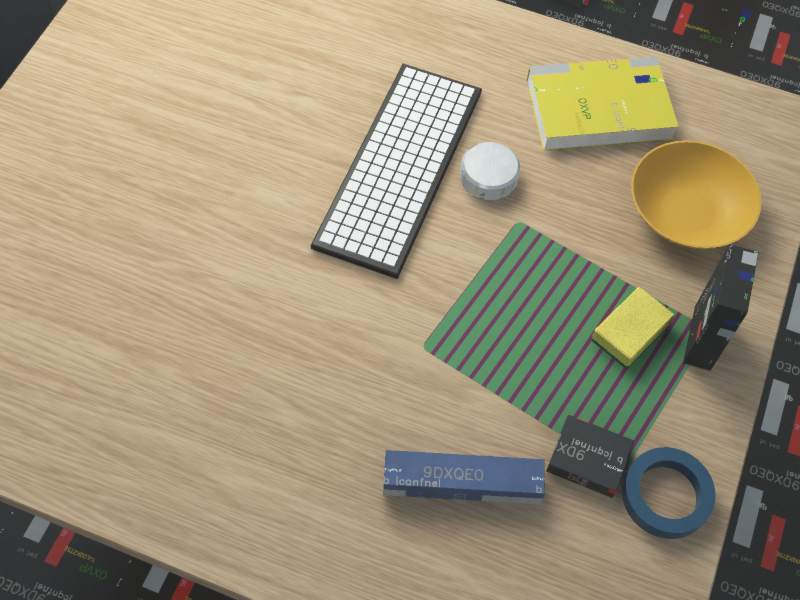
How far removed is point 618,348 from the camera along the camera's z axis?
1453mm

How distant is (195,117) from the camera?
5.427 ft

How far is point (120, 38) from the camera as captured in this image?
1.725 metres

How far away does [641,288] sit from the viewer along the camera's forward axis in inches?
59.06

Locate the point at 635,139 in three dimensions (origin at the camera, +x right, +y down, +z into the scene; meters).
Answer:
(0.352, -0.240, 1.653)

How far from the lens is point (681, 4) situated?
2.886m

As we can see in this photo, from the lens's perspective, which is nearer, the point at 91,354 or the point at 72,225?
the point at 91,354

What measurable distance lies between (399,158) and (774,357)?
116.9 centimetres

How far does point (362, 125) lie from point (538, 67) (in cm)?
28.4

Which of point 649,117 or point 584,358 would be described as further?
point 649,117

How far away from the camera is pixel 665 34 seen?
283.3 centimetres

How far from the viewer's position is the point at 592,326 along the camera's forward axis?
1502mm

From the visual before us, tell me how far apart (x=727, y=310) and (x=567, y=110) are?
0.447 meters

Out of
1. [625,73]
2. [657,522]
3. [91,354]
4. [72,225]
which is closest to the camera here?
[657,522]

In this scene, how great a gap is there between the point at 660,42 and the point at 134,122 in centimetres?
162.9

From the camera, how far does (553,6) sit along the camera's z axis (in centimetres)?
286.8

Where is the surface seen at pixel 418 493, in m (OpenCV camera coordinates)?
(0.023, 0.239, 1.362)
